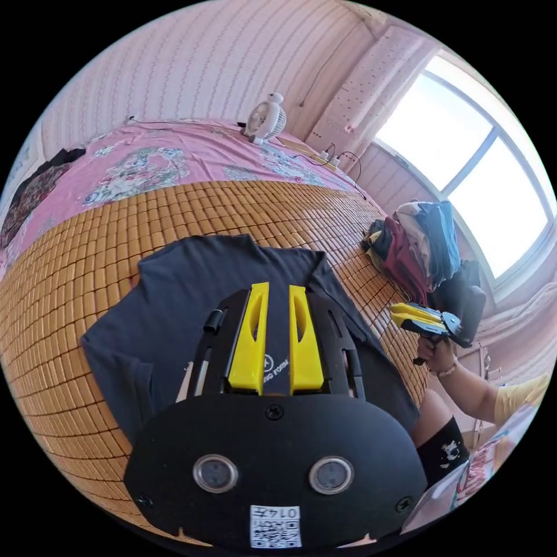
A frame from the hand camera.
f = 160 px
I'm trying to figure out if the spot at (185, 190) or the spot at (319, 174) is closer to the camera. Which?

the spot at (185, 190)

How long would a straight line from the spot at (150, 327) to the spot at (355, 231) be?

roughly 29.5 inches

What is the distance between the camera and the spot at (170, 264)?

roughly 10.4 inches

Estimate how far from the lens the spot at (150, 327) is.

roughly 8.1 inches

The spot at (185, 190) from the spot at (215, 247), distance?

roughly 9.9 inches

What is the direct line distance between the spot at (319, 174) and the spot at (170, 264)?

roughly 39.8 inches

What's the z-distance of the spot at (353, 237) from the camera?

roughly 23.9 inches

